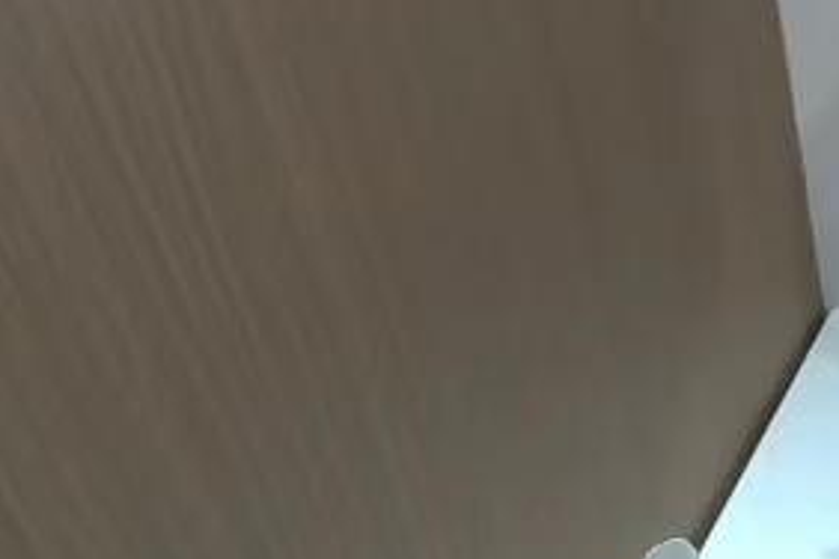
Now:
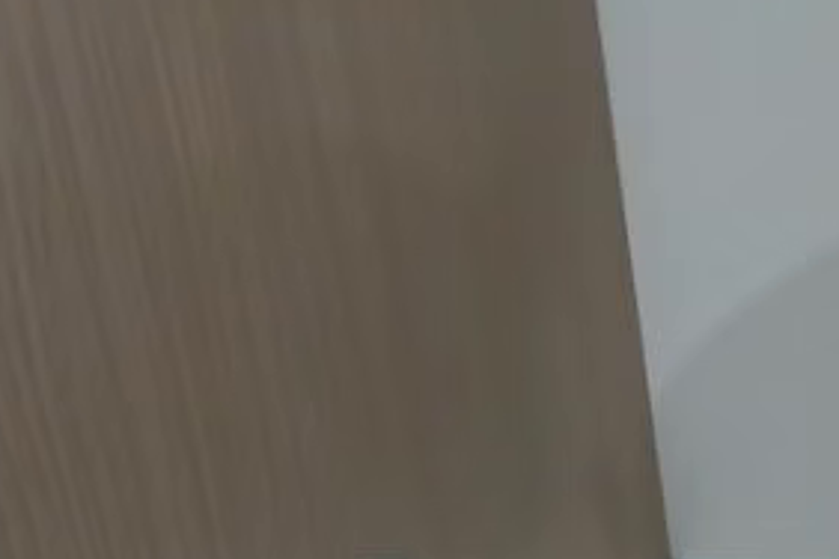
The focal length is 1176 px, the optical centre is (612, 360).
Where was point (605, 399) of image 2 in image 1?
[757, 149]
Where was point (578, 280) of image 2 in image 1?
[726, 20]
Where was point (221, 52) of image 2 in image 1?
out of view
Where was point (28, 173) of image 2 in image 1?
[167, 17]
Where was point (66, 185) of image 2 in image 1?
[209, 22]
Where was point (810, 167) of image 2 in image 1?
out of view
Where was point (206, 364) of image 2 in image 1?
[377, 199]
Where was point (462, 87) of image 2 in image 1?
out of view
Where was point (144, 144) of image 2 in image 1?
out of view
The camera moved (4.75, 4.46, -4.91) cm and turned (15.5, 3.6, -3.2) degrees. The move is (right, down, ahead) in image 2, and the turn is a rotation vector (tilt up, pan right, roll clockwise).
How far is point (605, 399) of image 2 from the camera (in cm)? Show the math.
Match in image 1: (757, 149)
Lens distortion: small
With the camera's turn undone = (757, 149) rotated by (-15.5, -3.6, 3.2) degrees = (683, 476)
Disparity in x = 683 − 605 = 78 px
Pixels from centre = 683 − 612 = 71 px
Depth = (focal length × move right − pixels from centre × move ahead) ÷ disparity = (1176 × 4.75 − 71 × (-4.91)) ÷ 78 = (5586 − (-348.61)) ÷ 78 = 5934.61 ÷ 78 = 76.1 cm
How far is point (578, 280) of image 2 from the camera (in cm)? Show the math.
Match in image 1: (726, 20)
Lens distortion: small
With the camera's turn undone = (726, 20) rotated by (-15.5, -3.6, 3.2) degrees = (658, 352)
Disparity in x = 658 − 578 = 80 px
Pixels from centre = 658 − 612 = 46 px
Depth = (focal length × move right − pixels from centre × move ahead) ÷ disparity = (1176 × 4.75 − 46 × (-4.91)) ÷ 80 = (5586 − (-225.86)) ÷ 80 = 5811.86 ÷ 80 = 72.6 cm
